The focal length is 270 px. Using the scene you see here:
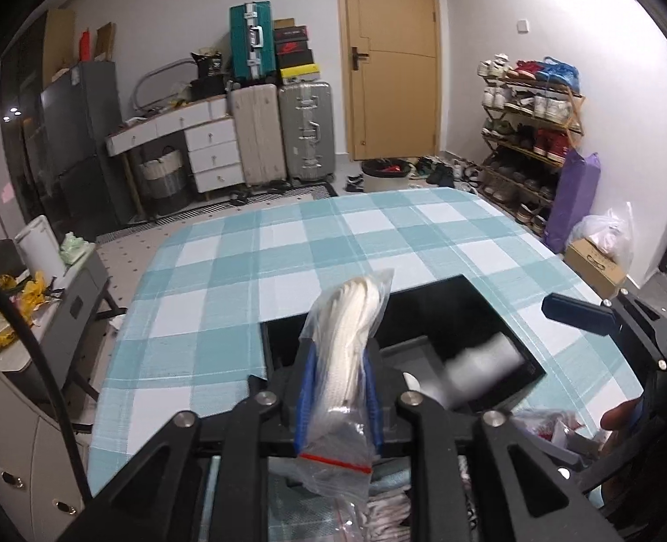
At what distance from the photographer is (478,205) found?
50.9cm

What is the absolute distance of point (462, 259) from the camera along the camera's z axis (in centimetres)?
36.1

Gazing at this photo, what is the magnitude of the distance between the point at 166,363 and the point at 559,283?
1.742ft

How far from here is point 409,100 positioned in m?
2.016

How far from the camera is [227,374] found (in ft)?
0.769

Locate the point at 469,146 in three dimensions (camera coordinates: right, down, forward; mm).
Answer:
(1171, -1088, 1967)

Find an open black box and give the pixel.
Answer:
(451, 301)

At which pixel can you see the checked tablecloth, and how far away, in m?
(297, 248), 0.404 m

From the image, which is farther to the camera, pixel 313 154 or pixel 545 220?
pixel 313 154

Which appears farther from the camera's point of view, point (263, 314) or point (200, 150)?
point (200, 150)

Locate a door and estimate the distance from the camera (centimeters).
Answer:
[394,67], 180.1 centimeters

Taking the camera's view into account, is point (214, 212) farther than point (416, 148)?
No

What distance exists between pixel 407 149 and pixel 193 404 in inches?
102.64

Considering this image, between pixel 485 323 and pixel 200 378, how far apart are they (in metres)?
0.263

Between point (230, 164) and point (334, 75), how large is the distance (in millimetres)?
1124

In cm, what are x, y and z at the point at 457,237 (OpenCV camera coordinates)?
(20.3, -5.5, 41.0)

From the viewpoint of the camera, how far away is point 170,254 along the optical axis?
0.418 meters

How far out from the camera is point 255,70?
132.5 centimetres

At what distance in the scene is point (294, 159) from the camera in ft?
5.647

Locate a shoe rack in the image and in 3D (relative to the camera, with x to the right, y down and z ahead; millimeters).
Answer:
(530,129), at (1153, -845, 1113)

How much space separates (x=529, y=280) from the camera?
31.6 cm
